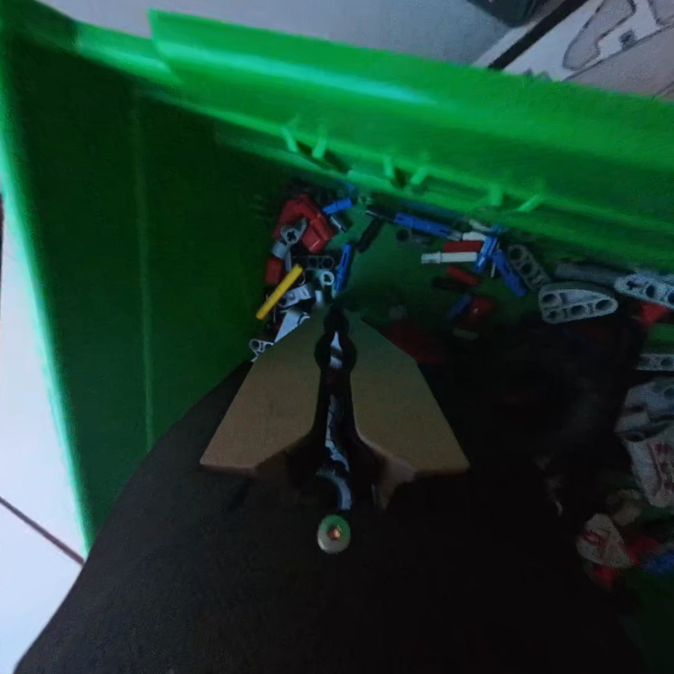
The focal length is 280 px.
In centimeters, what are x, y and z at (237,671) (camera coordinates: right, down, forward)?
(-1.3, 4.4, 3.7)

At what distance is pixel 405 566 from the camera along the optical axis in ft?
0.15

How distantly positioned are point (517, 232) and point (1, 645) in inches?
52.51

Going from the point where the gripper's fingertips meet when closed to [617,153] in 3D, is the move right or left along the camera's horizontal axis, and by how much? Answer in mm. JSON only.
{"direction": "right", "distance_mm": 38}

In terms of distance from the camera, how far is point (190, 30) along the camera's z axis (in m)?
0.04

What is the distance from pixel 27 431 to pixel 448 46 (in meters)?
0.45

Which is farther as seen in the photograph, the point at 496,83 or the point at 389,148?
the point at 389,148

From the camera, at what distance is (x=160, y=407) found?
0.376 feet

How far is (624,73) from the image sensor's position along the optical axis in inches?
3.89

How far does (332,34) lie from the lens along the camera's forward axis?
0.12 meters

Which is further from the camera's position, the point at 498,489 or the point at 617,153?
the point at 498,489

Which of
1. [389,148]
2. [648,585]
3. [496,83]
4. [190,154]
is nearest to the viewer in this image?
[496,83]

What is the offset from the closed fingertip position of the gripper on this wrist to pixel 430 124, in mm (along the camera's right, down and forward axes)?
(15, -18, -109)

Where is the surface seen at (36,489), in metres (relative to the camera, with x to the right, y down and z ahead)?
(-0.353, 0.179, 0.332)

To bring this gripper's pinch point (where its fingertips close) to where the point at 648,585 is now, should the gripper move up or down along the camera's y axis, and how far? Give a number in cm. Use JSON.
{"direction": "down", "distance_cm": 15.9}

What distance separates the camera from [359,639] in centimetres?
3.9

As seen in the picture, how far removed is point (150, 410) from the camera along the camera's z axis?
110 mm

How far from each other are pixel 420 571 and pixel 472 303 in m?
0.12

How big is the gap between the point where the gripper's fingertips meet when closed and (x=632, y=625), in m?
0.26

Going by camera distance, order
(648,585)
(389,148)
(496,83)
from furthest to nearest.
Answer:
(648,585), (389,148), (496,83)

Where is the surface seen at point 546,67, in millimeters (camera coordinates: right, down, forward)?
(76, -99, 103)

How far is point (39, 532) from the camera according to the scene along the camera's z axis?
372 mm

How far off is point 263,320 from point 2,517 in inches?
21.06

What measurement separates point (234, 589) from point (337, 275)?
12.3 centimetres

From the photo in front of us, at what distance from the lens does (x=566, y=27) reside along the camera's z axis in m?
0.10

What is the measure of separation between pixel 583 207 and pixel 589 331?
0.08 metres
